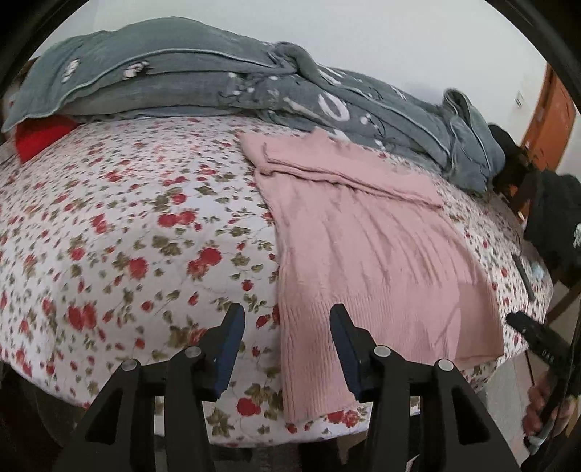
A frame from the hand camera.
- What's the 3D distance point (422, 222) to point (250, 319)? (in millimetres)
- Around 296 mm.
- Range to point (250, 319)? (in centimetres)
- Maybe 16.7 cm.
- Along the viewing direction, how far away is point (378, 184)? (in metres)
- 0.329 m, roughly.
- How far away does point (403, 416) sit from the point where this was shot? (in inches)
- Maybe 1.7 in.
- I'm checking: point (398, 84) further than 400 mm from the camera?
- yes
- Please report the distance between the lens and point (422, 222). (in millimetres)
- Looks like 303 mm.
